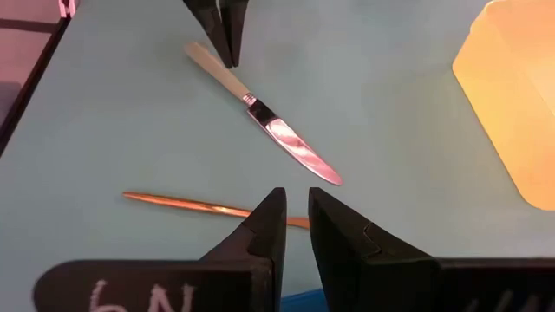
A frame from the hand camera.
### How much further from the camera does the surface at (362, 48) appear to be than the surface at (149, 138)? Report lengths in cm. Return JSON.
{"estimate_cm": 3.9}

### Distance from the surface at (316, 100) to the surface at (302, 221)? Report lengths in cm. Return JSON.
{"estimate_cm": 11.3}

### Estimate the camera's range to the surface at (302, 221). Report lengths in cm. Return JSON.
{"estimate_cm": 22.0}

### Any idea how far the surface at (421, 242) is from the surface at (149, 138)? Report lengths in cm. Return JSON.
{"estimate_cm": 24.0}

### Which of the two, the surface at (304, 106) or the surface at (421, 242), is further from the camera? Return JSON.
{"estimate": "surface at (304, 106)"}

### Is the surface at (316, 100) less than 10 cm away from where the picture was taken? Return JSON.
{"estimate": false}

